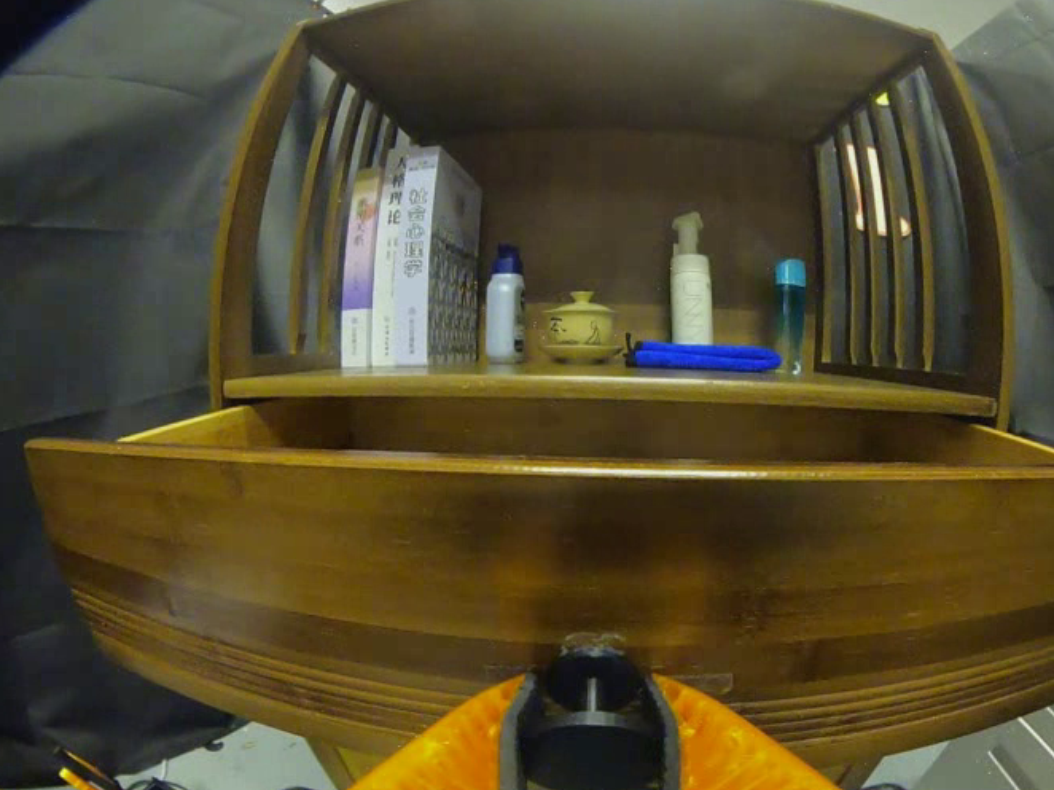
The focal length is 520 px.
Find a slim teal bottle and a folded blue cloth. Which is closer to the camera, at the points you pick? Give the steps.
Slim teal bottle: pixel (792, 311), depth ≈ 51.2 cm
Folded blue cloth: pixel (704, 355), depth ≈ 45.7 cm
Depths: 45.7 < 51.2
Closer to the camera: folded blue cloth
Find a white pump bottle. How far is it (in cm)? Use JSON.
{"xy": [688, 281], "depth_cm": 51.7}
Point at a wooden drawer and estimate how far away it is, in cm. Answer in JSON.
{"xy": [602, 555], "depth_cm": 14.0}
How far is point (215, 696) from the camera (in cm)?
16.1
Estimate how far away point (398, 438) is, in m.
0.407
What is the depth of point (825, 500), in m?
0.133
